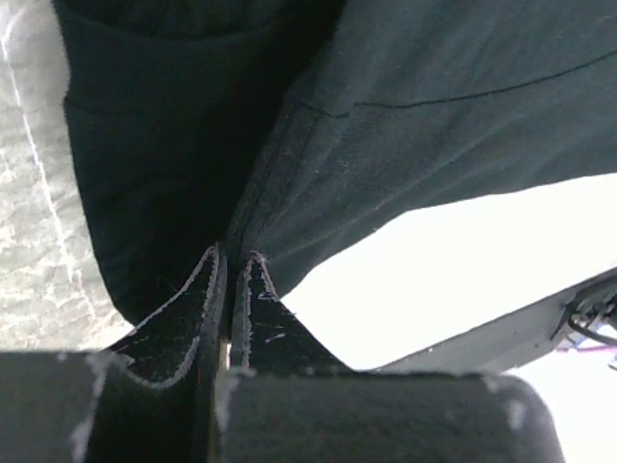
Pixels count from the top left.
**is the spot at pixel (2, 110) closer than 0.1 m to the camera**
nope

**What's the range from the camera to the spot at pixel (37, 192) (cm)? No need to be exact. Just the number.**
16

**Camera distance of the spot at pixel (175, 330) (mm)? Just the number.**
88

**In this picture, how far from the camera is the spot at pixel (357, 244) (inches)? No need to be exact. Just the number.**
11

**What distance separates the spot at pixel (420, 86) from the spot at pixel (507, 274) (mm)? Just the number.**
255

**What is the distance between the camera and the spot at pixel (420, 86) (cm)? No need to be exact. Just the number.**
20

